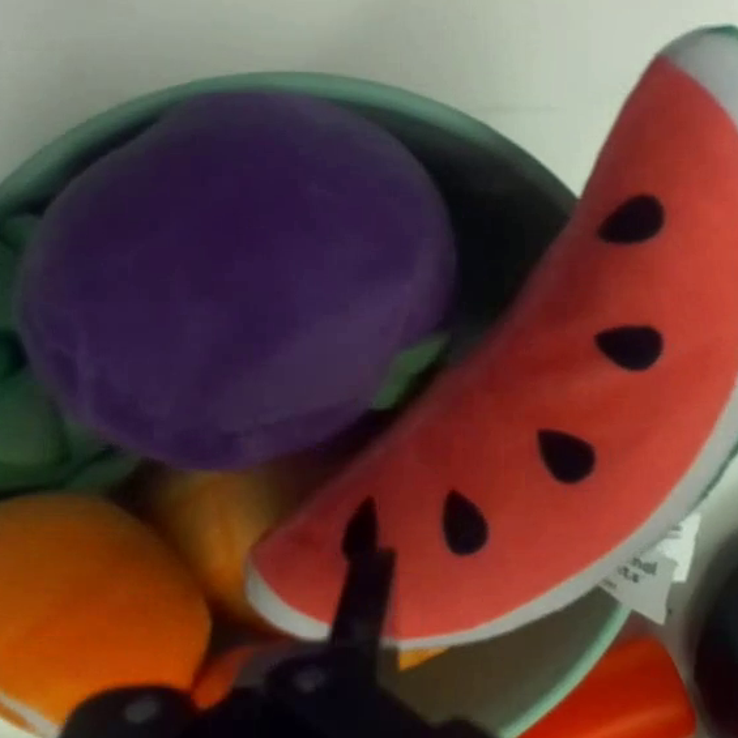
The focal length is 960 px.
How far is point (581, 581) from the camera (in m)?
0.169
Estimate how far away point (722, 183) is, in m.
0.146
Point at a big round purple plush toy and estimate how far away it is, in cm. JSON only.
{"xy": [234, 274], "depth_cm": 15.1}
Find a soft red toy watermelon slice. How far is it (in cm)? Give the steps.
Pixel: (593, 392)
Edge pixels: (499, 321), (707, 492)
Apparent span = sqrt((707 - 499)^2 + (492 - 321)^2) = 269 px
Real span: about 4.7 cm
Distance from the camera = focal length * real span / apparent span = 960 * 4.7 / 269 = 16.8 cm
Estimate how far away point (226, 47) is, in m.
0.256
